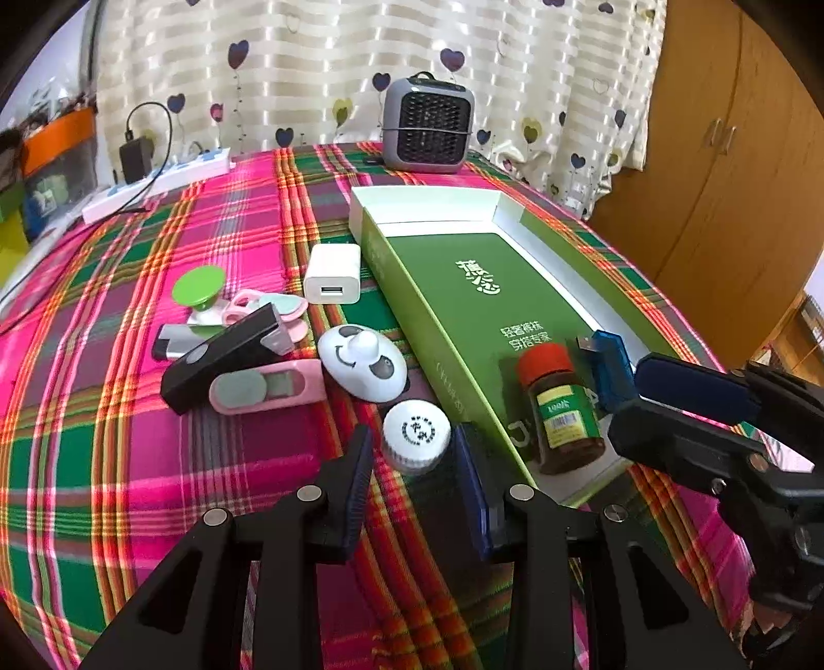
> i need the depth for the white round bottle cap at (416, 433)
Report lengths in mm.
115 mm
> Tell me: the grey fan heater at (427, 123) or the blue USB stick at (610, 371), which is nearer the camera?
the blue USB stick
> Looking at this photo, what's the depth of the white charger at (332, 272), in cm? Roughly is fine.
17 cm
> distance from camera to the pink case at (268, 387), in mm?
117 mm
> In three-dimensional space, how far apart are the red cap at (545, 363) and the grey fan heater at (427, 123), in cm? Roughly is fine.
34 cm
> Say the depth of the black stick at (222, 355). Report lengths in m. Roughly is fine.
0.11 m
